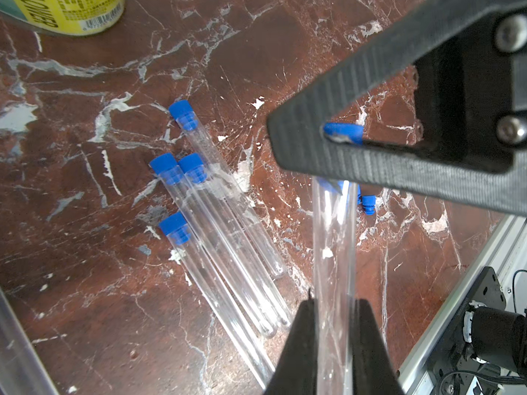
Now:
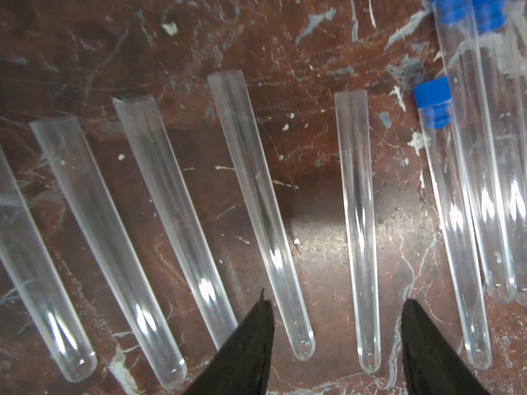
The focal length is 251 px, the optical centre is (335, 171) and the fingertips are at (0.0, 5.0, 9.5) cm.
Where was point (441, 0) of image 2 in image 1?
[162, 173]
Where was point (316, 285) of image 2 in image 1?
out of view
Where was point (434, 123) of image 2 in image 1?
[179, 240]
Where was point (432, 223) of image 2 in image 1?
[206, 307]
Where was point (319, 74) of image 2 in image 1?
[76, 236]
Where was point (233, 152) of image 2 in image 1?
out of view
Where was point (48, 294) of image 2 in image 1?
out of view
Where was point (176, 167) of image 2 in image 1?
out of view
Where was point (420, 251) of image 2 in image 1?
[204, 332]
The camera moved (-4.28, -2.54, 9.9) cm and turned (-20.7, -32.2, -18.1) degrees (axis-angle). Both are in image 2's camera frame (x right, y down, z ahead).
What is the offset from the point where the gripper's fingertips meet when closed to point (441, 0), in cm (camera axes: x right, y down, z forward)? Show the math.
In image 1: (162, 173)
Lens distortion: small
Without the rotation = (162, 173) rotated by (20.7, 32.2, 18.1) degrees = (338, 57)
Parallax in x = 338 - 441 = -103 px
Pixels from centre = 338 - 335 = 3 px
Depth = (focal length × move right - pixels from centre × move ahead) / parallax = (251 × (-4.28) - 3 × 9.9) / (-103) = (-1074.28 - 29.7) / (-103) = -1103.98 / (-103) = 10.7 cm
Right of the camera ≈ 4.5 cm
Down from the camera ≈ -6.9 cm
From the fingertips = (right, down, depth) - fingertips = (4.5, -6.9, 10.7) - (0.0, 5.0, 9.5) = (4.5, -11.9, 1.2) cm
Between the fingers? no
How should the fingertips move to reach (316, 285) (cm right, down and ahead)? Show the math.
In image 1: out of view, so can't triangulate
Estimated depth ≈ 14.4 cm
Right of the camera ≈ -1.1 cm
Down from the camera ≈ 6.1 cm
From the fingertips = (right, down, depth) - fingertips = (-1.1, 6.1, 14.4) - (0.0, 5.0, 9.5) = (-1.1, 1.1, 4.9) cm
Between the fingers? no
